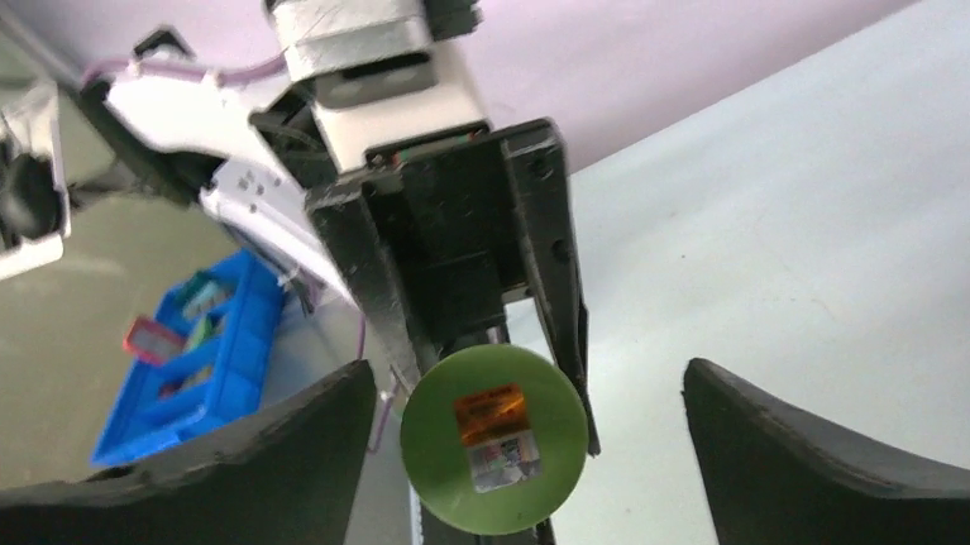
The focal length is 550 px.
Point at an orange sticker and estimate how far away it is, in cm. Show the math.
Position in the image: (492, 411)
Opposite edges: (458, 424), (525, 405)
Apparent size = √((525 - 458)² + (424 - 405)²) = 70 px
Actual size ≈ 1.8 cm
Depth = focal length · actual size / apparent size = 550 · 1.8 / 70 = 14.1 cm
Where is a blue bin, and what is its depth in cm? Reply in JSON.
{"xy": [157, 411], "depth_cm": 78.2}
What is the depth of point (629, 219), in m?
0.69
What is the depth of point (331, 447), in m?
0.11
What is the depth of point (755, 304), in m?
0.54
